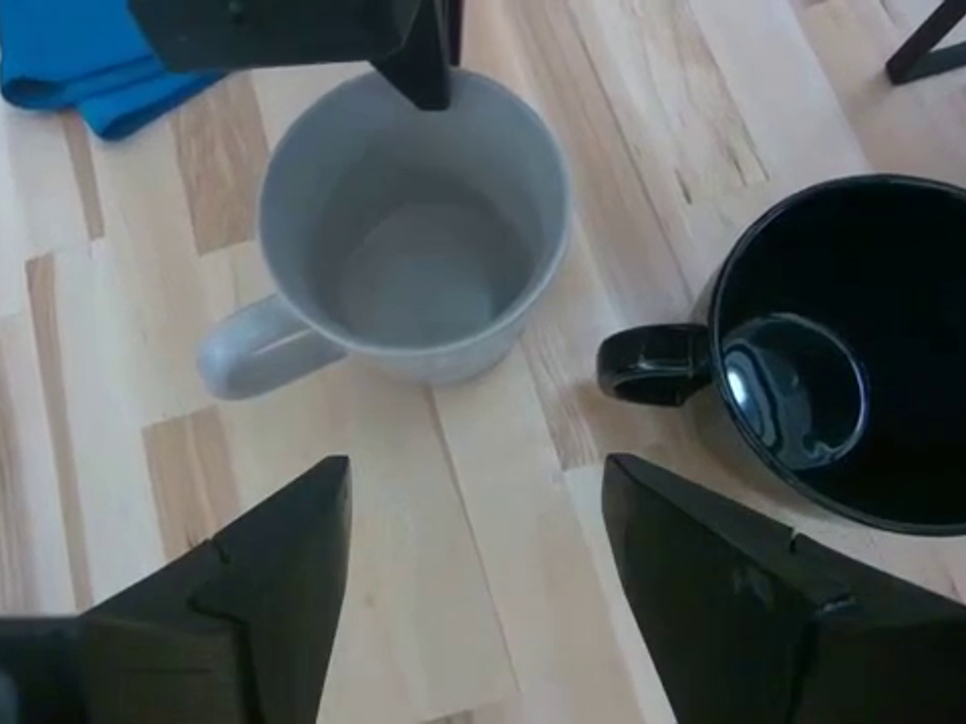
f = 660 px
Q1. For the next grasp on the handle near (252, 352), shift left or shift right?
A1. left

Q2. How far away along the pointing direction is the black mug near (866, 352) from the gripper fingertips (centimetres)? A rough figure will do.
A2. 15

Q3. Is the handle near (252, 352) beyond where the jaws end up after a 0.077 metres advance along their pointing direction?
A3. yes

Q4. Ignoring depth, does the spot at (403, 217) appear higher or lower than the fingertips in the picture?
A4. higher

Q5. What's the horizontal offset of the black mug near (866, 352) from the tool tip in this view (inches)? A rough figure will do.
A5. 7 to the right

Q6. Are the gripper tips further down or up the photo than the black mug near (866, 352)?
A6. down

